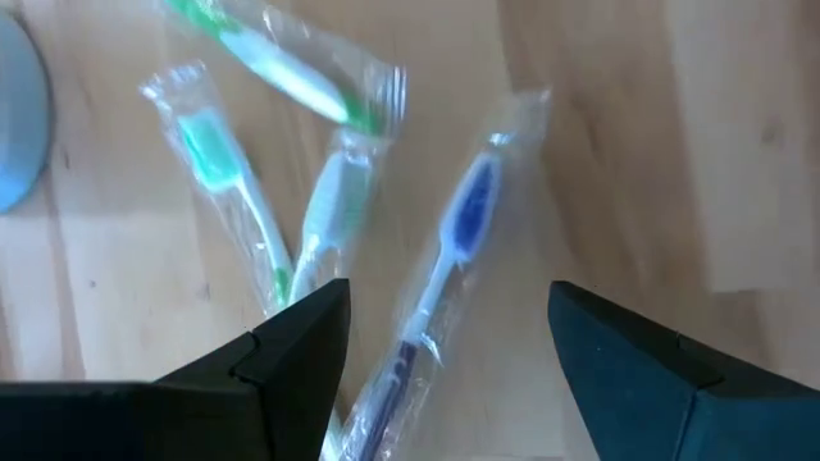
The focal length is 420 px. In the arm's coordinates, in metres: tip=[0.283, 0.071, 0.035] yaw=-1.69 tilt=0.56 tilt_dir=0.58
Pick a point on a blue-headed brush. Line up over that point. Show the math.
Blue-headed brush: at (451, 250)
Where the gripper would land: (470, 300)
Error right in the picture ≈ -0.004 m
Error up in the picture ≈ 0.015 m
Picture right, in the arm's axes = (cos(yaw), sin(yaw)) = (cos(-1.69), sin(-1.69)) = (-0.119, -0.993)
Picture up, in the arm's axes = (-sin(yaw), cos(yaw)) = (0.993, -0.119)
Move = error right × picture right + error up × picture up = -0.004 × (-0.119, -0.993) + 0.015 × (0.993, -0.119) = (0.015, 0.002) m
New position = tip + move = (0.283, 0.071) + (0.015, 0.002) = (0.298, 0.073) m
Length of the move = √(0.015² + 0.002²) = 0.015 m
Lined up already (within 0.02 m)? 0.015 < 0.02, so yes
